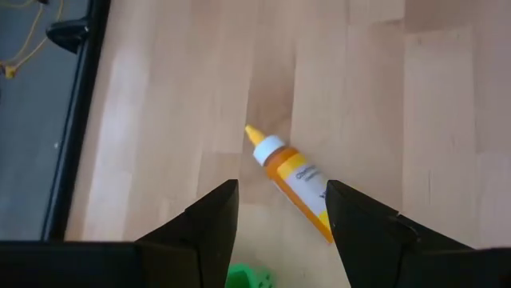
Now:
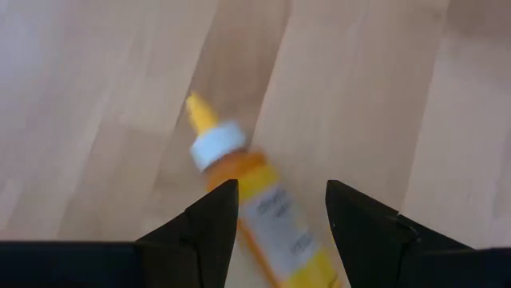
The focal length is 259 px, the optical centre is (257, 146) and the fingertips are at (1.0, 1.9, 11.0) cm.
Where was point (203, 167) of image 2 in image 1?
[262, 164]
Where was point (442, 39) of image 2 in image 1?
[406, 40]
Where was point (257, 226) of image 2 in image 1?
[296, 187]
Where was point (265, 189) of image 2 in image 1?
[298, 167]
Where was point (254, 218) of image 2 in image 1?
[295, 183]
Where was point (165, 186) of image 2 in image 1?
[244, 182]
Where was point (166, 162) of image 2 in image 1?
[242, 168]
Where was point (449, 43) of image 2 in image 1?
[412, 40]
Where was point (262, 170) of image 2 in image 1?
[296, 157]
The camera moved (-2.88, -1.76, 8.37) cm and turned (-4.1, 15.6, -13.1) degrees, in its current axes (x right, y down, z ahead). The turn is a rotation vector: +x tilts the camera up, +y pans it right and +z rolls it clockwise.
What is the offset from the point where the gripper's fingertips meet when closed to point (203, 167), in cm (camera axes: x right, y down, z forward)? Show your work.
Same point in image 1: (262, 164)
Lens distortion: small
Corrected for the turn = (262, 164) rotated by (4.1, -15.6, 13.1) degrees = (188, 138)
Shift in y = 138 - 167 = -29 px
Pixels from centre = 138 - 146 = -8 px
Depth = (focal length * move down - pixels from centre * move ahead) / shift = (259 * (-1.76) - (-8) * 8.37) / (-29) = (-455.84 - (-66.96)) / (-29) = -388.88 / (-29) = 13.4 cm
Right of the camera = (x - centre x) * depth / focal length = (203 - 257) * 13.4 / 259 = -2.8 cm
Down from the camera = (y - centre y) * depth / focal length = (167 - 146) * 13.4 / 259 = 1.1 cm
From the fingertips = (right, down, depth) - fingertips = (-2.8, 1.1, 13.4) - (1.0, 1.9, 11.0) = (-3.8, -0.8, 2.4) cm
If I closed now, would that point be between the fingertips? no
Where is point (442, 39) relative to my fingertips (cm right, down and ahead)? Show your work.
Same point in image 1: (406, 40)
Lens distortion: small
Corrected for the turn = (406, 40) rotated by (4.1, -15.6, 13.1) degrees = (345, 58)
Shift in x = 345 - 442 = -97 px
Pixels from centre = 345 - 257 = 88 px
Depth = (focal length * move right - pixels from centre * move ahead) / shift = (259 * (-2.88) - 88 * 8.37) / (-97) = (-745.92 - 736.56) / (-97) = -1482.48 / (-97) = 15.3 cm
Right of the camera ~ 11.1 cm
Down from the camera ~ -6.4 cm
From the fingertips = (right, down, depth) - fingertips = (11.1, -6.4, 15.3) - (1.0, 1.9, 11.0) = (10.1, -8.3, 4.3) cm
If I closed now, would that point be between the fingertips? no
